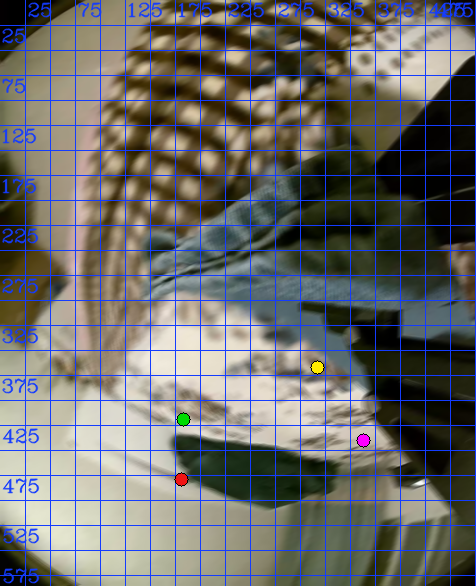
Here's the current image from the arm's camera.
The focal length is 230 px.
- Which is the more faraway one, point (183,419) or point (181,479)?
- point (181,479)
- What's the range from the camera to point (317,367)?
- 22.0 centimeters
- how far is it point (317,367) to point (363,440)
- 43.2 centimeters
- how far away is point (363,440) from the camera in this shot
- 43.3 centimeters
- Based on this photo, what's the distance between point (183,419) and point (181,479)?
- 83.5 centimeters
